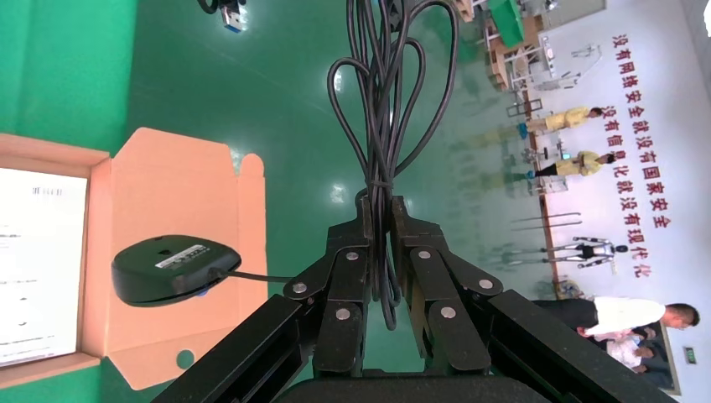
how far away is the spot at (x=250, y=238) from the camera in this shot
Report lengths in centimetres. 57.0 centimetres
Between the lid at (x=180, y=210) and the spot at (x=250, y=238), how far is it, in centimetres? 11.6 centimetres
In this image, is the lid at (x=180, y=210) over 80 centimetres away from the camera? no
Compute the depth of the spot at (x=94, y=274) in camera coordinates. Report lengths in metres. 0.419 metres
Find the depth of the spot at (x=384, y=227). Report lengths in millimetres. 148 millimetres
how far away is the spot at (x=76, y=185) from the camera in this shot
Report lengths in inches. 17.1 inches
